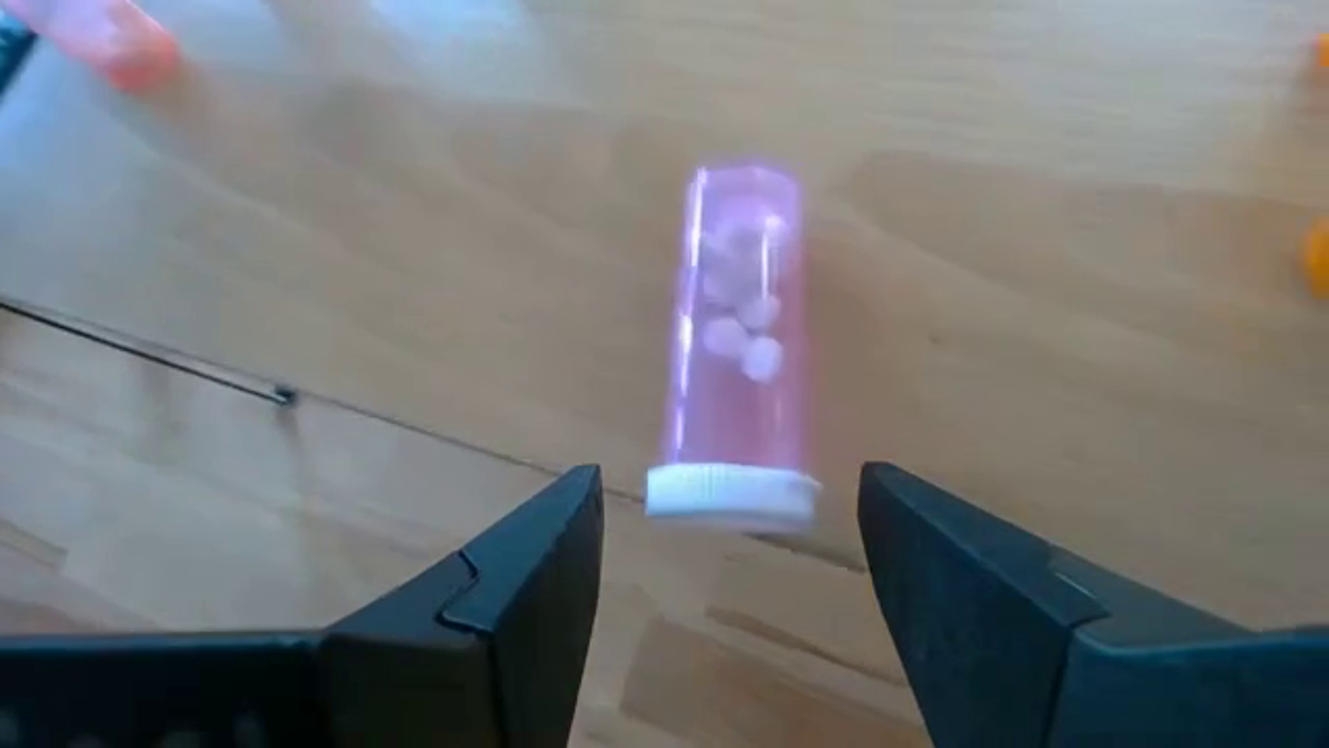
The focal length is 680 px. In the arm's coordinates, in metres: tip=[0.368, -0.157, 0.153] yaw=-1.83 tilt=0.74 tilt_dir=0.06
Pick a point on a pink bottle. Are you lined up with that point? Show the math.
Pink bottle: at (734, 333)
Spot straight below the gripper: (743, 489)
Gap right in the image ≈ -0.002 m
Gap up in the image ≈ 0.031 m
Image right, in the arm's axes = (cos(yaw), sin(yaw)) = (cos(-1.83), sin(-1.83)) = (-0.256, -0.967)
Image up, in the arm's axes = (-sin(yaw), cos(yaw)) = (0.967, -0.256)
Move = gap right * image right + gap up * image up = -0.002 * (-0.256, -0.967) + 0.031 * (0.967, -0.256) = (0.030, -0.006) m
New position = tip + move = (0.368, -0.157) + (0.030, -0.006) = (0.398, -0.163) m
Length of the move = sqrt(0.030^2 + (-0.006)^2) = 0.031 m
Lined up (within 0.02 m)? 0.031 >= 0.02, so no
